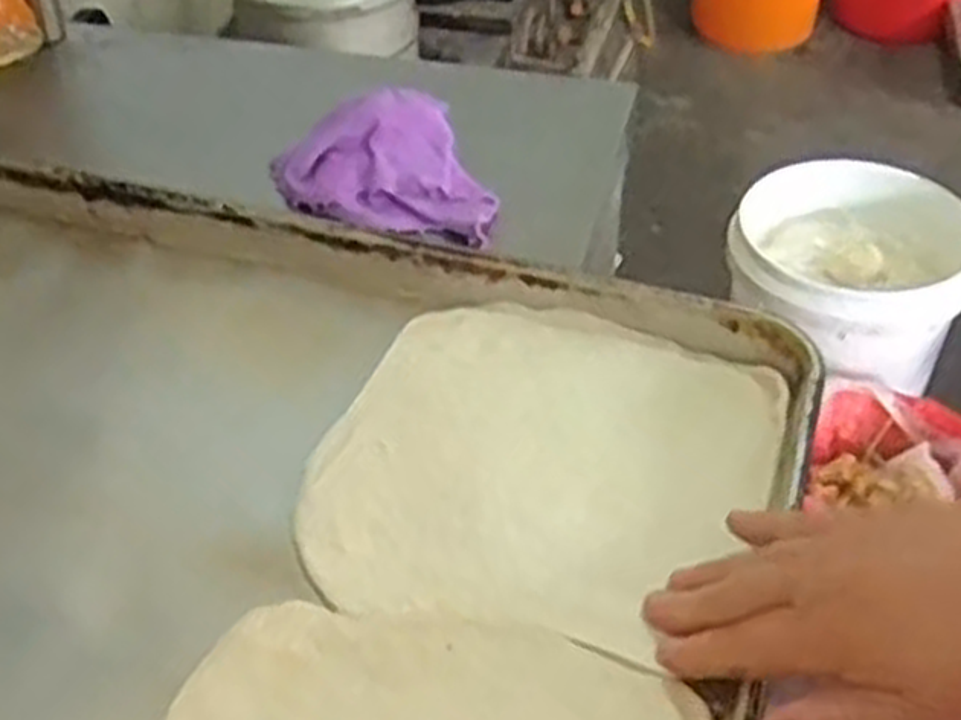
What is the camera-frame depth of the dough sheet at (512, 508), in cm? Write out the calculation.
Edges: (330, 426), (761, 505)
True size across the view: about 19.3 cm
Size in the image = sqrt((761 - 330)^2 + (505 - 426)^2) = 438 px
Focal length: about 1220 px
Distance from the camera = focal length * true size / size in the image = 1220 * 19.3 / 438 = 53.8 cm
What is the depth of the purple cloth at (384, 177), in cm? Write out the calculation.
Edges: (270, 164), (498, 206)
True size across the view: about 17.0 cm
Size in the image = sqrt((498 - 270)^2 + (206 - 164)^2) = 232 px
Distance from the camera = focal length * true size / size in the image = 1220 * 17.0 / 232 = 89.4 cm
